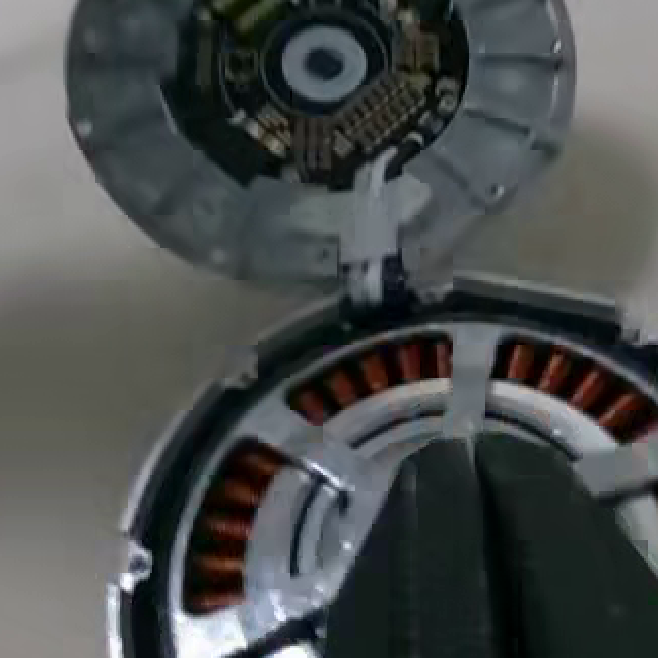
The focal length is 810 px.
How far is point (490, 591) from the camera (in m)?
0.070
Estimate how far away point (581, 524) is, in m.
0.078
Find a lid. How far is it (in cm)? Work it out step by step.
Location: (321, 78)
Endpoints: (70, 89), (573, 89)
Size in the image = 573 - 70 = 503 px
Physical size ≈ 8.3 cm
Distance from the camera = focal length · physical size / size in the image = 810 · 8.3 / 503 = 13.4 cm
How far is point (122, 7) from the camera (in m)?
0.129
